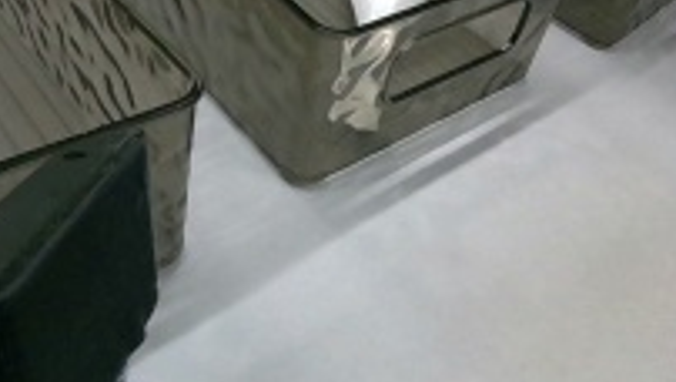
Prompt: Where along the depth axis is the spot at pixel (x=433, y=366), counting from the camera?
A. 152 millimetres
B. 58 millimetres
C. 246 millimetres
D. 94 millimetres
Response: C

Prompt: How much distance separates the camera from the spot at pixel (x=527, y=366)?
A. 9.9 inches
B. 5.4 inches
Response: A

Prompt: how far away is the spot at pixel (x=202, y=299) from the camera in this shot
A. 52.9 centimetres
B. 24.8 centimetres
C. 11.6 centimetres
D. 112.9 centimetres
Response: B

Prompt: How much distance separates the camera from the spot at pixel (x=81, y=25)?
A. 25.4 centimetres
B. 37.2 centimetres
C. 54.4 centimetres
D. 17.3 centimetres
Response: A

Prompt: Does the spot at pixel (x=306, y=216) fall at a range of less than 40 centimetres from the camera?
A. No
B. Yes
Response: B

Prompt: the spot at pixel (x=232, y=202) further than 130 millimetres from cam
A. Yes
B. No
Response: A

